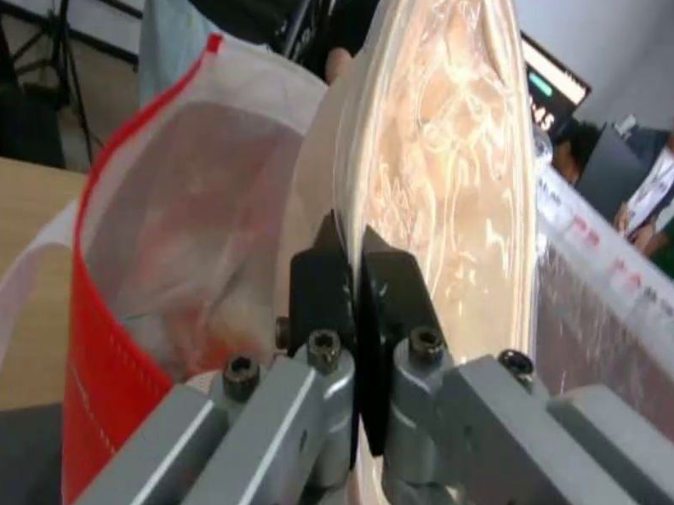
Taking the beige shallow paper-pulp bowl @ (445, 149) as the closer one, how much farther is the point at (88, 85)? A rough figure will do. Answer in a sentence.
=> The extra depth of the point at (88, 85) over the beige shallow paper-pulp bowl @ (445, 149) is 1962 millimeters.
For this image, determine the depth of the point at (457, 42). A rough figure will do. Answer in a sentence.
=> Relative to the camera, the point at (457, 42) sits at a depth of 191 millimeters.
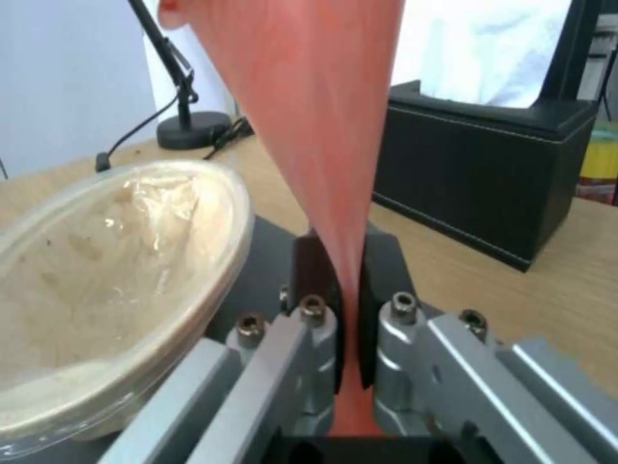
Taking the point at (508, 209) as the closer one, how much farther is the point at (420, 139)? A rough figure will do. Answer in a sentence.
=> The extra depth of the point at (420, 139) over the point at (508, 209) is 44 millimeters.
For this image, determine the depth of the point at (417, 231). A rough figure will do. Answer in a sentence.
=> Relative to the camera, the point at (417, 231) sits at a depth of 338 millimeters.
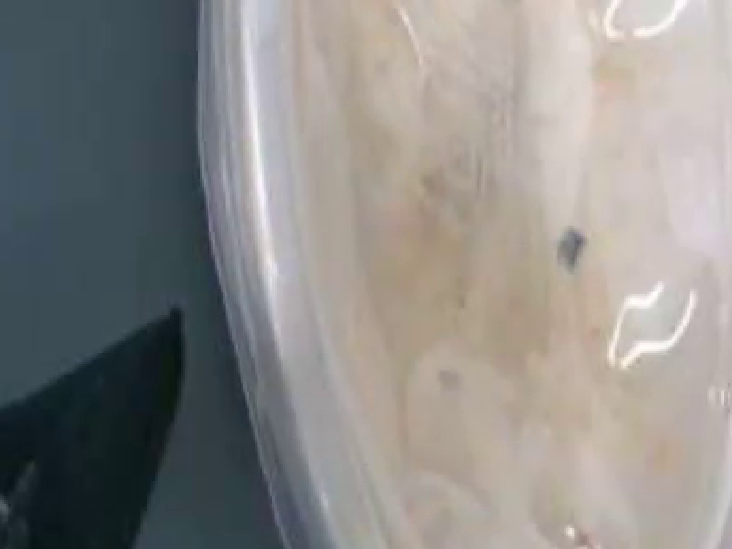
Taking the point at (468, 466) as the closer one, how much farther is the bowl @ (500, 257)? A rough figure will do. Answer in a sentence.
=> The extra depth of the bowl @ (500, 257) over the point at (468, 466) is 30 millimeters.
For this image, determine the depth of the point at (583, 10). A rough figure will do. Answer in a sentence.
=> Relative to the camera, the point at (583, 10) sits at a depth of 214 millimeters.
